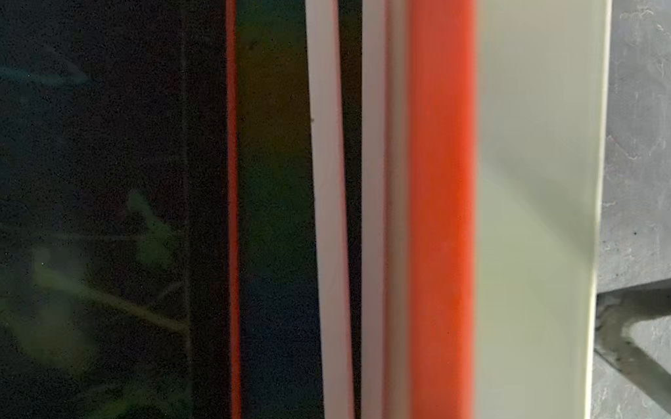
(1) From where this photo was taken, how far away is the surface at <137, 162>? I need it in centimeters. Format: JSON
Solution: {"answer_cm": 10.6}
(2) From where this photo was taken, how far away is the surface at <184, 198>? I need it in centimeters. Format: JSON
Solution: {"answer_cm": 11.2}
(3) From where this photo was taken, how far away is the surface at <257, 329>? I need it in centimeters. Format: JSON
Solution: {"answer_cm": 12.3}
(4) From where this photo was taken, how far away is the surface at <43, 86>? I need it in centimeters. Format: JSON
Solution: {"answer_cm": 9.8}
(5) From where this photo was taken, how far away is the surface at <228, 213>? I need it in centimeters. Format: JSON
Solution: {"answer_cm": 11.8}
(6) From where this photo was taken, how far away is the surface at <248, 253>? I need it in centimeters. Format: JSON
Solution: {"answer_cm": 12.2}
